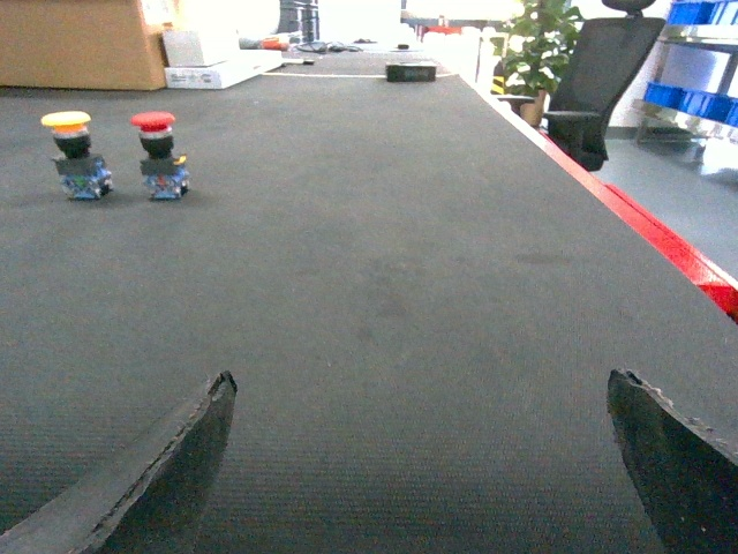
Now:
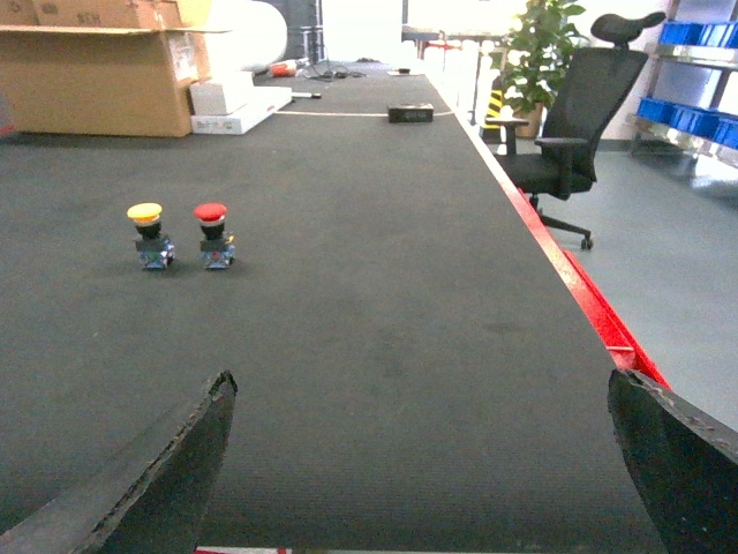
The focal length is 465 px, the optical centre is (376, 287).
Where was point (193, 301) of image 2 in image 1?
[123, 231]
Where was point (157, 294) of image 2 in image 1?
[77, 224]
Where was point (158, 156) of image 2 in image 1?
[122, 105]
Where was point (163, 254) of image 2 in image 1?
[94, 180]
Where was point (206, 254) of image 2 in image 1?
[150, 179]
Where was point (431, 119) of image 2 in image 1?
[434, 79]
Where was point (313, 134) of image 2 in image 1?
[301, 89]
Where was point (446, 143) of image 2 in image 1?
[452, 96]
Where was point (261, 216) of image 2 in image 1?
[231, 153]
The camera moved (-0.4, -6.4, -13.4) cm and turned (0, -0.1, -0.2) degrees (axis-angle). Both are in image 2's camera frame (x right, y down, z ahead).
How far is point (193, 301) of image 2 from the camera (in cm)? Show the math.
Match in image 1: (123, 231)
Lens distortion: small
Corrected for the turn = (123, 231) rotated by (0, 0.1, 0.2) degrees = (124, 230)
Parallax in y = 230 - 301 = -71 px
Pixels from centre = 230 - 287 = -57 px
Depth = (focal length * move down - pixels from centre * move ahead) / parallax = (465 * (-6.4) - (-57) * (-13.4)) / (-71) = (-2976 - 763.8) / (-71) = -3739.8 / (-71) = 52.7 cm
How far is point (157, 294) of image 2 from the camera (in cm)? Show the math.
Match in image 1: (77, 224)
Lens distortion: small
Corrected for the turn = (77, 224) rotated by (0, 0.1, 0.2) degrees = (78, 223)
Parallax in x = 78 - 157 = -79 px
Pixels from centre = 78 - 376 = -298 px
Depth = (focal length * move right - pixels from centre * move ahead) / parallax = (465 * (-0.4) - (-298) * (-13.4)) / (-79) = (-186 - 3993.2) / (-79) = -4179.2 / (-79) = 52.9 cm
